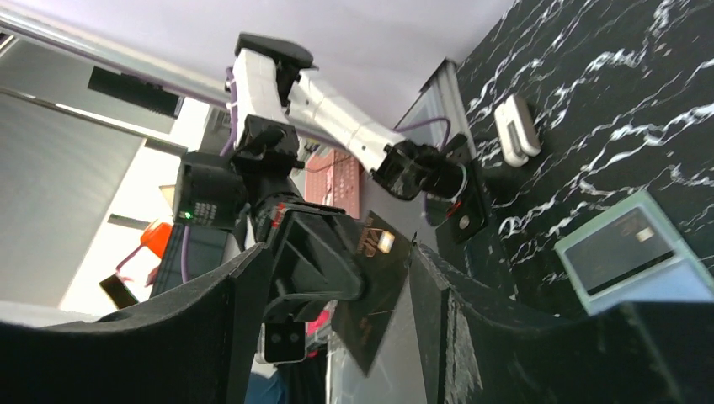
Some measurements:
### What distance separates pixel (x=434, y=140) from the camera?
approximately 72.9 centimetres

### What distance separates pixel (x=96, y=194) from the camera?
approximately 253.8 centimetres

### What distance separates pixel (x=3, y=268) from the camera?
approximately 209.5 centimetres

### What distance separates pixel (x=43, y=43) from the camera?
approximately 69.4 centimetres

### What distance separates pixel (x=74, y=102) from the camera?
approximately 275.2 centimetres

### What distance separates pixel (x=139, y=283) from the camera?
approximately 236.2 centimetres

